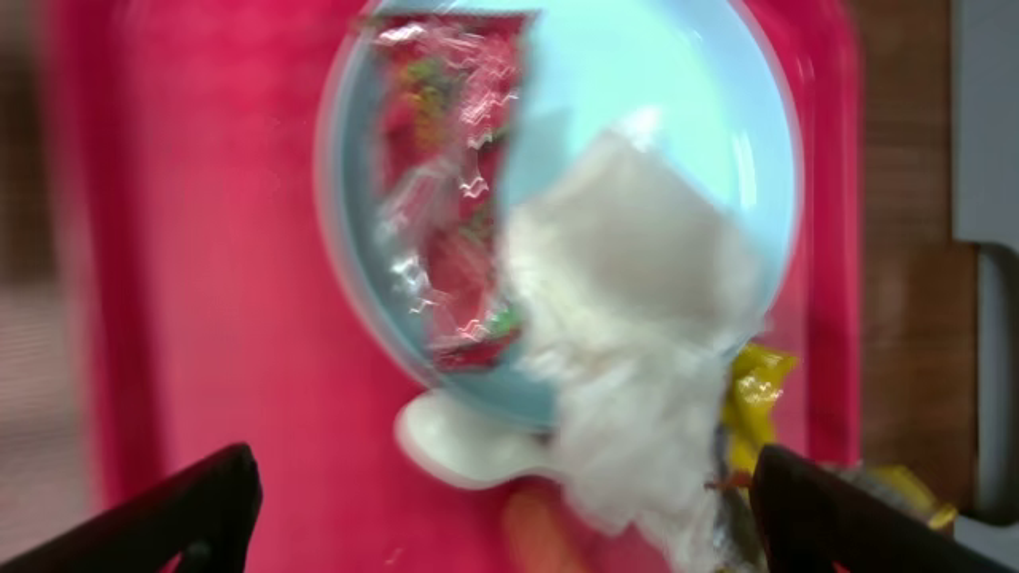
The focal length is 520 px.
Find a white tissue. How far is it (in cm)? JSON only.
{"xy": [631, 268], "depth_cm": 16.1}
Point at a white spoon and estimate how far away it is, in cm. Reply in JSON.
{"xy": [472, 451], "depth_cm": 19.3}
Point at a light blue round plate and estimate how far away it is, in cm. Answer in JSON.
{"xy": [628, 54], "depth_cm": 20.7}
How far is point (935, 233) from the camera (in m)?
0.27
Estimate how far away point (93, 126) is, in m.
0.15
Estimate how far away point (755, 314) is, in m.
0.15
